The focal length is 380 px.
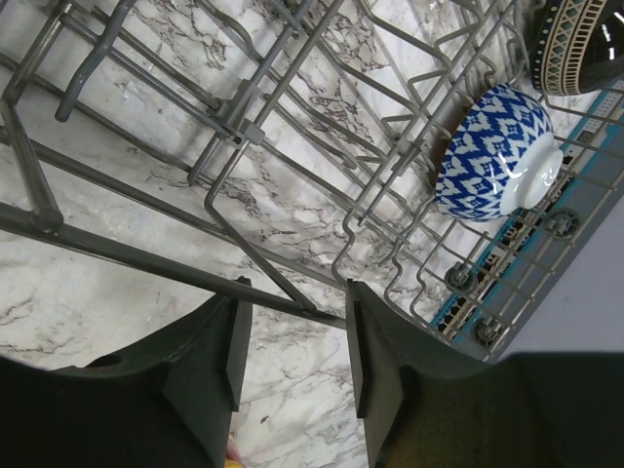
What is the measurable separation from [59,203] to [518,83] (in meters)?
0.34

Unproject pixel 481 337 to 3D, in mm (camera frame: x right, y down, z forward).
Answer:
(151, 90, 347)

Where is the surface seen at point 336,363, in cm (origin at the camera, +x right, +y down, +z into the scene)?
(2.2, 12.7, 38.9)

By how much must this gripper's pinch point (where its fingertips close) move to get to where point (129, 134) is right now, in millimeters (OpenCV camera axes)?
(-70, -62, 7)

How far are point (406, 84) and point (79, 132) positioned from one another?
192 mm

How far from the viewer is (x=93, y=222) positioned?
168 millimetres

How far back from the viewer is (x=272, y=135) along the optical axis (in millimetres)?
204

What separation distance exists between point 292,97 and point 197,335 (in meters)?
0.15

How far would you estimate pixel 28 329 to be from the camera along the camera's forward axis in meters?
0.17

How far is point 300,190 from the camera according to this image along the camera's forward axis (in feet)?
0.78

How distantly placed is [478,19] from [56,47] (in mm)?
255

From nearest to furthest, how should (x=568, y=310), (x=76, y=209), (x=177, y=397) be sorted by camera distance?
(x=177, y=397), (x=76, y=209), (x=568, y=310)

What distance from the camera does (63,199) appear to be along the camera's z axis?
15.6 cm

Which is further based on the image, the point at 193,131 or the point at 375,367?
the point at 193,131

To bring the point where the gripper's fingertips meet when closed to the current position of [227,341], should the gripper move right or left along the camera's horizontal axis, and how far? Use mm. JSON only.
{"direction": "left", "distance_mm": 17}

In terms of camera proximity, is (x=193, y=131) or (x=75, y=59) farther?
(x=193, y=131)

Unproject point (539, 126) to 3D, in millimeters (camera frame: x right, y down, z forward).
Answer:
(162, -81, 274)

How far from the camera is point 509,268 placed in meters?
0.47

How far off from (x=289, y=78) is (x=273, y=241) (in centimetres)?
10.0

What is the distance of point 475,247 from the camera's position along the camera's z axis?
0.46 m

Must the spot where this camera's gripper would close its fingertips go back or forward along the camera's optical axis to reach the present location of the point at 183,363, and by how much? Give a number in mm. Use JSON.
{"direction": "back", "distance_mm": 77}

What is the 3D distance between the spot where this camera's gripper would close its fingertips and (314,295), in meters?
0.16

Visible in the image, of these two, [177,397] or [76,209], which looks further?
[76,209]

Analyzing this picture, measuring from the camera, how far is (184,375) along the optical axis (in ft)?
0.24

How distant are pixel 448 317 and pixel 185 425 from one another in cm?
47.3

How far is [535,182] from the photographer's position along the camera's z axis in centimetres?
27.8

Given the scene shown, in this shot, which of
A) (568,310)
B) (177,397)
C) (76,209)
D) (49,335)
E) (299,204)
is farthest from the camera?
(568,310)
